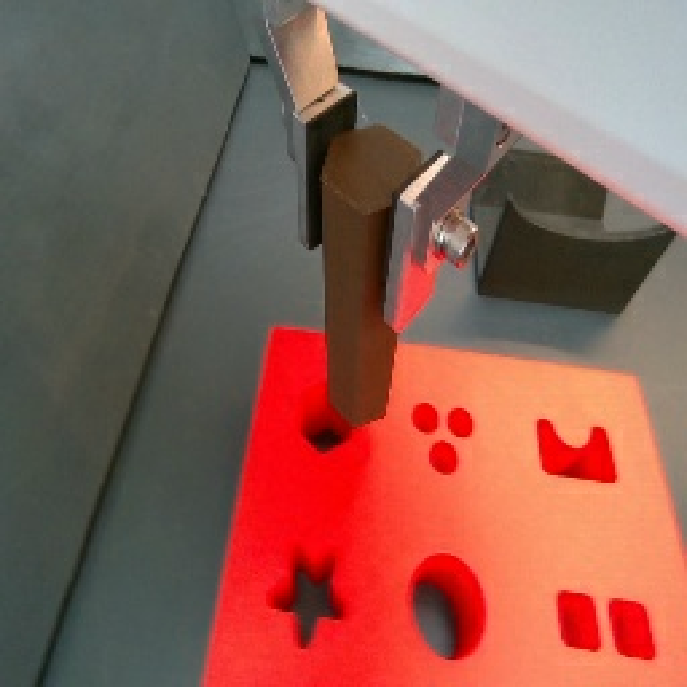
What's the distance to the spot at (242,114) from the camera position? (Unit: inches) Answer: 18 inches
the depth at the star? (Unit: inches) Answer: 10 inches
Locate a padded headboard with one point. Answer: Padded headboard not found
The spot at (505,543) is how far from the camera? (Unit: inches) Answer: 8 inches
